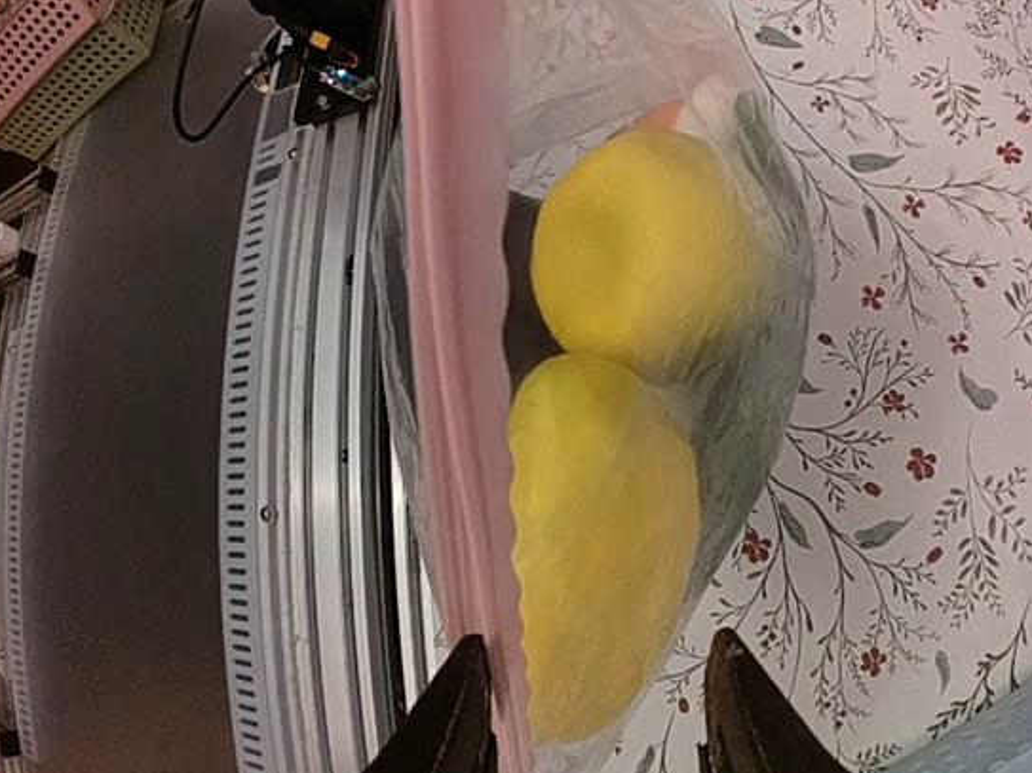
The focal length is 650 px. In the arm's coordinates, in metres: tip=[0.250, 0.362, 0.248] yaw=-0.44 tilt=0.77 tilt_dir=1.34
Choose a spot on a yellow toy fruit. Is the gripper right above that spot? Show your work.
Yellow toy fruit: pixel (605, 492)
Going straight down, the gripper lands at: (648, 610)
Gap right in the picture ≈ -0.007 m
Gap up in the picture ≈ 0.031 m
Picture right, in the arm's axes = (cos(yaw), sin(yaw)) = (cos(-0.44), sin(-0.44)) = (0.905, -0.426)
Picture up, in the arm's axes = (-sin(yaw), cos(yaw)) = (0.426, 0.905)
Move = gap right × picture right + gap up × picture up = -0.007 × (0.905, -0.426) + 0.031 × (0.426, 0.905) = (0.007, 0.031) m
Target = tip + move = (0.250, 0.362) + (0.007, 0.031) = (0.257, 0.393) m
Distance to move = √(0.007² + 0.031²) = 0.032 m
Lined up (within 0.02 m)? 0.032 ≥ 0.02, so no
